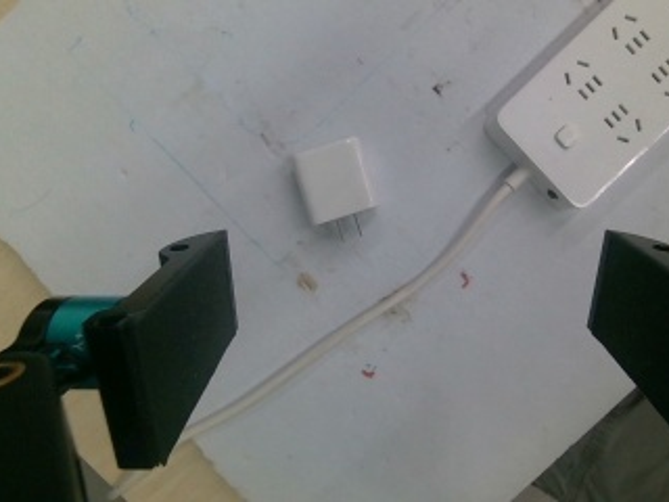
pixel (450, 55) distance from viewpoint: 32 cm
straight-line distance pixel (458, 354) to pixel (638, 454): 15 cm
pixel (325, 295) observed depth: 33 cm
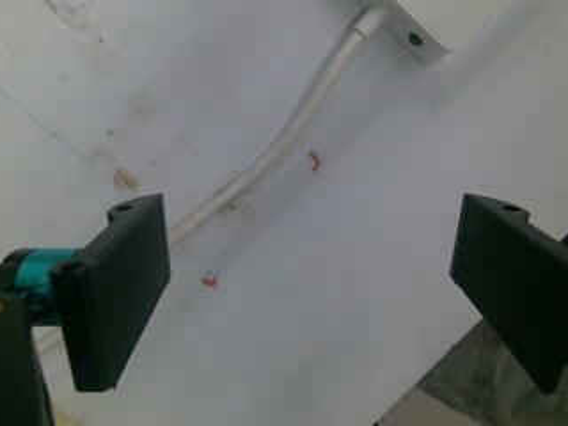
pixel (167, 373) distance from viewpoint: 24 cm
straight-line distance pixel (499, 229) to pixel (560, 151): 19 cm
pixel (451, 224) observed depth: 23 cm
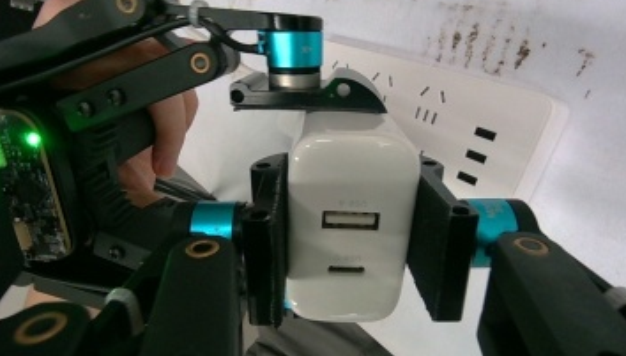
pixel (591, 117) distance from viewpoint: 21 cm
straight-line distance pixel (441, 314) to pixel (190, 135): 49 cm
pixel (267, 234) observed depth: 8 cm
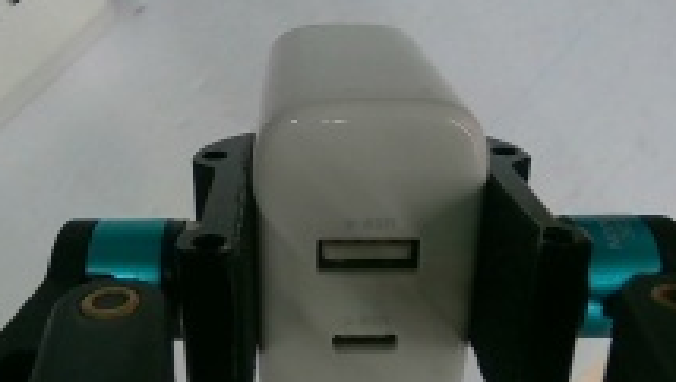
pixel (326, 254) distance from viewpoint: 10 cm
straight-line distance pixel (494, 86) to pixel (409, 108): 24 cm
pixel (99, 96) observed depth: 29 cm
